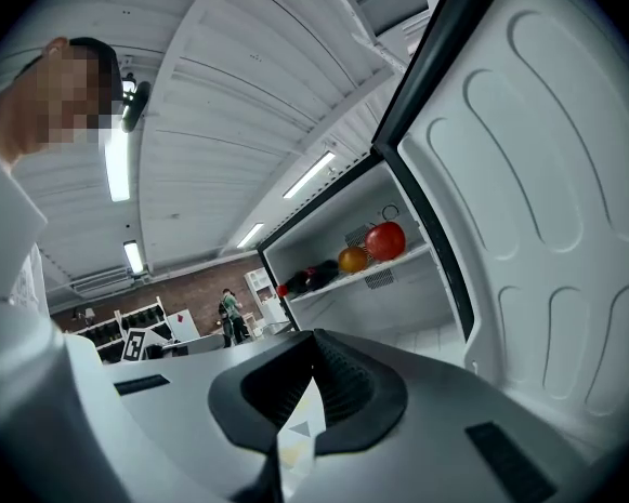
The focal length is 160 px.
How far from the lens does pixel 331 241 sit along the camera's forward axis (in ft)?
1.80

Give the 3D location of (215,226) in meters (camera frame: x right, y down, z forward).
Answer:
(-2.102, -0.526, 3.167)

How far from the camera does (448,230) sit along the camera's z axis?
140 millimetres

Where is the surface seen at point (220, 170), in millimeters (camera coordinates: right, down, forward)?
(-1291, -1110, 1923)

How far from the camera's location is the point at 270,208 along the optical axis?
10.958 ft

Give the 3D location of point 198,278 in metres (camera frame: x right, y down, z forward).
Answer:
(-2.960, 0.703, 3.661)

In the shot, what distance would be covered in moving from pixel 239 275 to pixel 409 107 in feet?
16.12

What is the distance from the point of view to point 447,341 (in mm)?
291

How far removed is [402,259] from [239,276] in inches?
187.60

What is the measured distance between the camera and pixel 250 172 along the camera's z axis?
2.30 m

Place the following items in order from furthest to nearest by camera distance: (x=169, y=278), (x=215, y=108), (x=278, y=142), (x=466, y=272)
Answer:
(x=169, y=278), (x=278, y=142), (x=215, y=108), (x=466, y=272)

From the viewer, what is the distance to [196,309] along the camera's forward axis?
332.0cm

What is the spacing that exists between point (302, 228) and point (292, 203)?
3573 millimetres

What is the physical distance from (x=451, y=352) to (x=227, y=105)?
2.19m

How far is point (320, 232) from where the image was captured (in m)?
0.52

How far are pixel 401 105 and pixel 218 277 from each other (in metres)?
4.78

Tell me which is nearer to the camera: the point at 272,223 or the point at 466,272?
the point at 466,272

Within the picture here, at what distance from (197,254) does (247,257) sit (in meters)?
1.49

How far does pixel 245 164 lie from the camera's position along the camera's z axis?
6.830ft

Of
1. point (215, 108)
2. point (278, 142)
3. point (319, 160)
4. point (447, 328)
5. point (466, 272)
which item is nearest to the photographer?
point (466, 272)

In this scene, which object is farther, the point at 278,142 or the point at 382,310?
the point at 278,142

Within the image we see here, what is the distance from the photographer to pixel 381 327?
19.85 inches

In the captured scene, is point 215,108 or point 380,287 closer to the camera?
point 380,287
